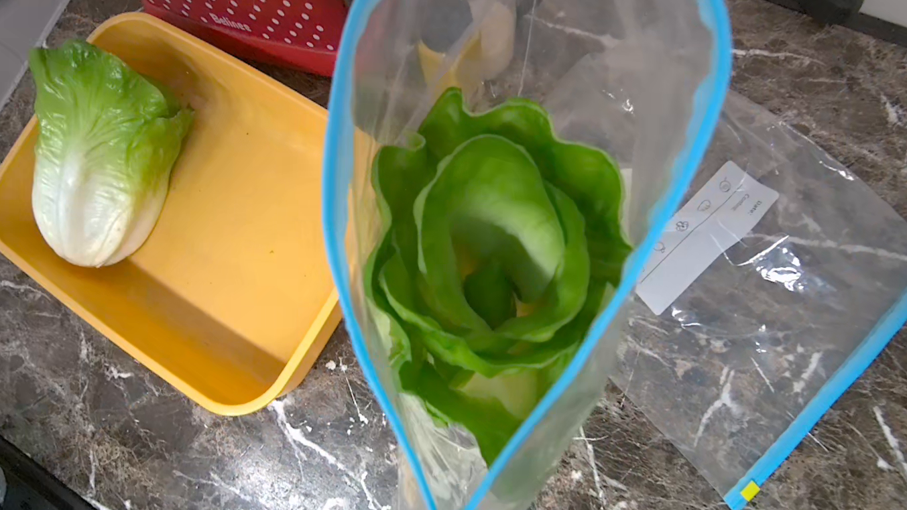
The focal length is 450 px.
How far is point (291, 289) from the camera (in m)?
0.44
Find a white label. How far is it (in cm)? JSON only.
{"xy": [723, 210], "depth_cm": 40.3}
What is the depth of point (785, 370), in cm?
37.7
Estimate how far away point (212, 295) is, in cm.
44.8
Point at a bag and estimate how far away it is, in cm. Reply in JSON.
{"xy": [812, 272], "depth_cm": 38.6}
